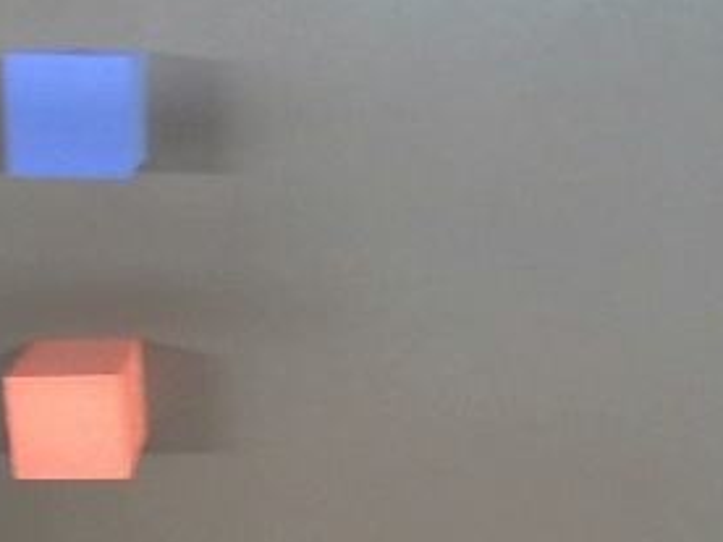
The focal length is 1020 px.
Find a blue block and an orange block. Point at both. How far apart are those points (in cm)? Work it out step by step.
Blue block: pixel (72, 106), depth ≈ 49.1 cm
Orange block: pixel (72, 388), depth ≈ 53.3 cm
Offset across the image ≈ 14.2 cm
Depth offset = 53.3 - 49.1 = 4.2 cm
Distance = √(offset across the image² + depth offset²) = √(14.2² + 4.2²) = 14.8 cm
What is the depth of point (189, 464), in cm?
61.1
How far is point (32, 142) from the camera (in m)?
0.497
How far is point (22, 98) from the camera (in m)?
0.491
